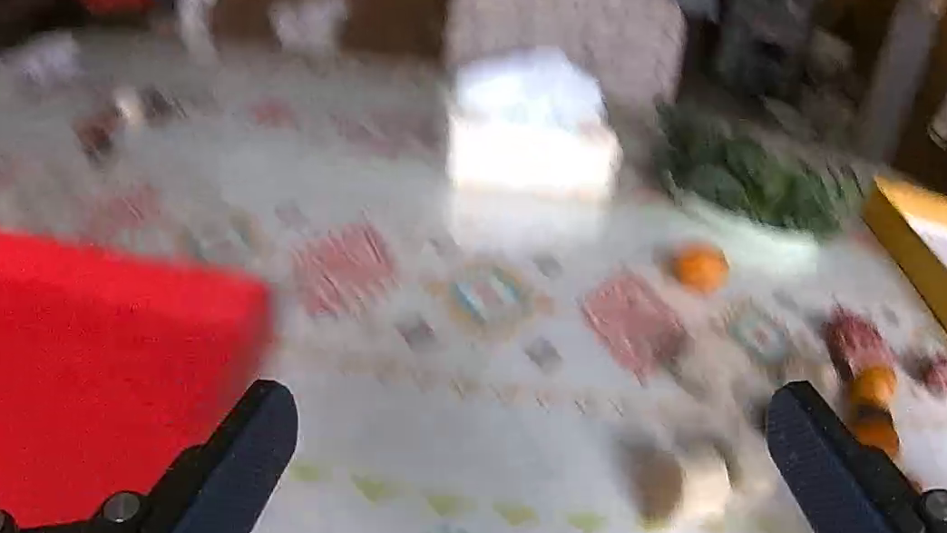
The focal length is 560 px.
(1) What's the span of the tissue box at (508, 156) along its longest direction?
Solution: Judging from the image, the tissue box at (508, 156) is about 139 mm long.
(2) How wide do my fingers need to spread to hold the tissue box at (508, 156)?
Solution: For the tissue box at (508, 156), the width is 54 mm.
(3) Give me the direct distance from the tissue box at (508, 156) to the gold box at (916, 262).
Solution: A string stretched from the tissue box at (508, 156) to the gold box at (916, 262) would measure 394 mm.
(4) Need depth of the gold box at (916, 262) from the camera.
Solution: The gold box at (916, 262) has a depth from the camera of 440 mm.
